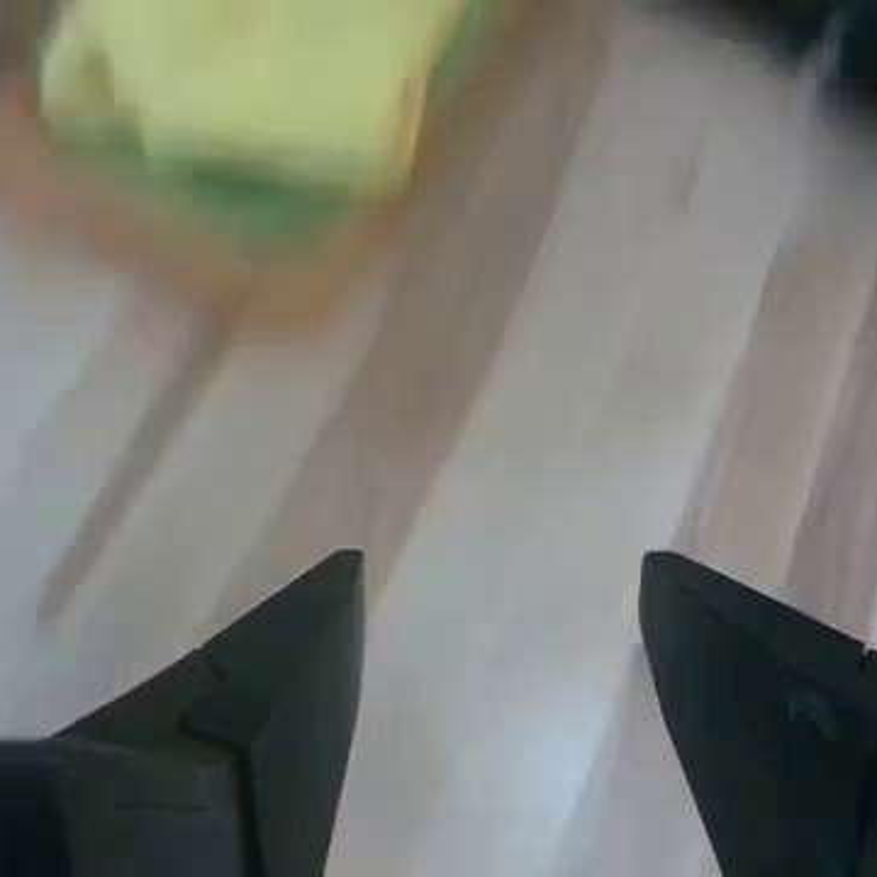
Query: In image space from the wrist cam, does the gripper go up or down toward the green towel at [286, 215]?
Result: Looks like up.
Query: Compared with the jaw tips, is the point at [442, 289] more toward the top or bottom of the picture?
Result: The point at [442, 289] is closer to the top edge than the jaw tips.
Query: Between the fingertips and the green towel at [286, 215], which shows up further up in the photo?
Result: In the photo, the green towel at [286, 215] appears further up.
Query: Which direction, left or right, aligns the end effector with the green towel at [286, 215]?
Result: It's left for the green towel at [286, 215].
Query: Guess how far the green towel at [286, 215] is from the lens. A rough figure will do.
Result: 24 centimeters or so.
